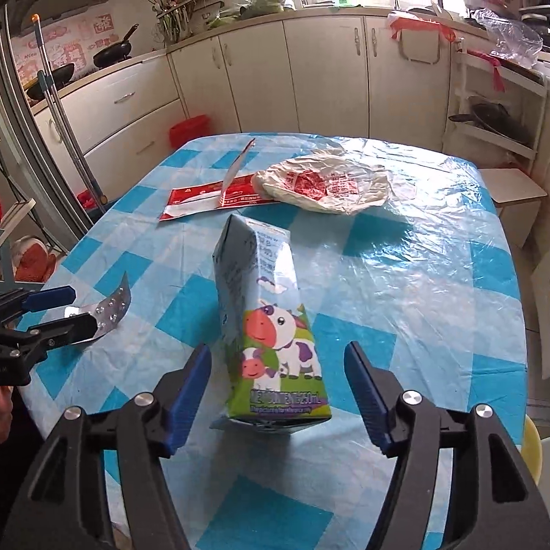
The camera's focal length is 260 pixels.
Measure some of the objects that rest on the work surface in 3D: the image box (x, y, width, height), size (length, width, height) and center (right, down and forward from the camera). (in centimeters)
- milk carton: [213, 214, 118, 217]; [11.9, 4.6, 5.8]; [-0.6, 2.5, 13.7] cm

